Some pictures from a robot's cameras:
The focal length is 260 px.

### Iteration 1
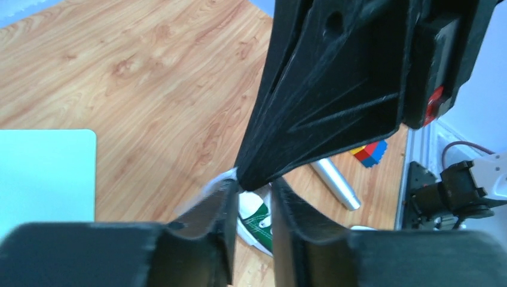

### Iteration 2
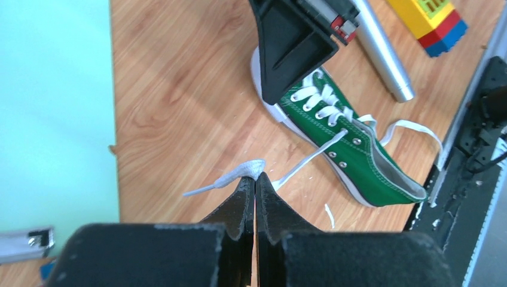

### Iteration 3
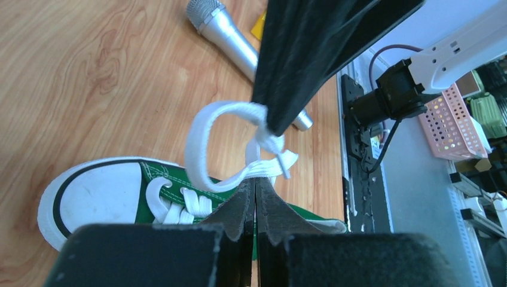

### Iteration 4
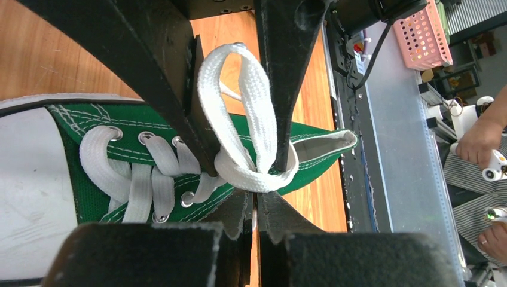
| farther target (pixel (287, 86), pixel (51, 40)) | Pixel (51, 40) |
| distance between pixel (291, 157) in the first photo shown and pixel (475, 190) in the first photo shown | 0.44 m |
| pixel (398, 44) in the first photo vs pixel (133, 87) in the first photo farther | Pixel (133, 87) in the first photo |
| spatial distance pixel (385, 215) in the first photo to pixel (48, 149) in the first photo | 0.55 m |
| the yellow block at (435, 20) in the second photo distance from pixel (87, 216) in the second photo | 0.54 m |
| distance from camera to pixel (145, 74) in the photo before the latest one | 0.28 m |
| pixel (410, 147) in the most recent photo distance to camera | 0.58 m |
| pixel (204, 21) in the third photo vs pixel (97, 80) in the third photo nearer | Pixel (97, 80) in the third photo |
